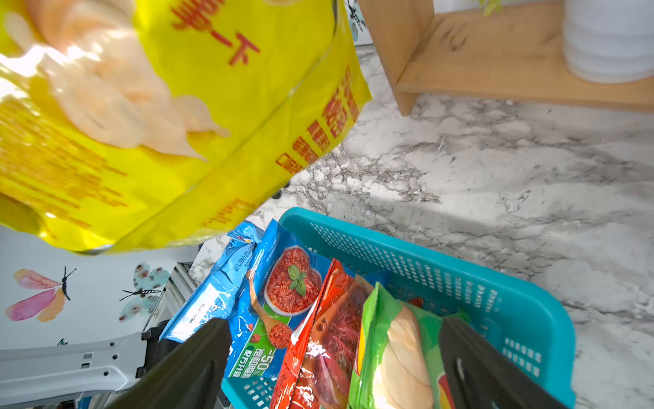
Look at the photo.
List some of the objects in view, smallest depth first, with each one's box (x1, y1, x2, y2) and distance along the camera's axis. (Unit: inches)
yellow food package: [0, 0, 371, 253], 3.2 in
green food package: [348, 283, 454, 409], 5.8 in
red food package: [289, 260, 370, 409], 6.9 in
red food package: [270, 260, 343, 409], 7.3 in
teal plastic basket: [222, 208, 575, 409], 8.7 in
blue food package: [225, 220, 331, 378], 9.4 in
blue food package: [159, 221, 264, 343], 10.6 in
wooden shelf: [391, 1, 654, 111], 12.1 in

